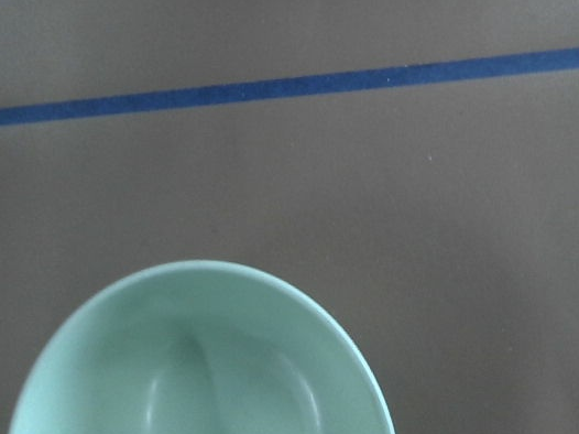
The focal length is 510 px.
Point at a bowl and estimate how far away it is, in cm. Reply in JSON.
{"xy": [193, 357], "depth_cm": 21.5}
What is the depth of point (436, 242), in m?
0.222
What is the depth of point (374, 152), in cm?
23.6
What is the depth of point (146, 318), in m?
0.200
